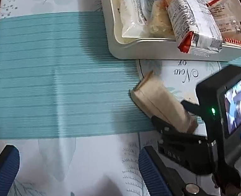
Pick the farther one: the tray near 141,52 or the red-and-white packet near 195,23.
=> the tray
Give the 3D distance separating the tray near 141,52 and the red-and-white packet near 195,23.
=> 97 millimeters
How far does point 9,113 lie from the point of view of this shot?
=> 265 millimeters
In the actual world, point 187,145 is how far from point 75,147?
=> 161 millimeters
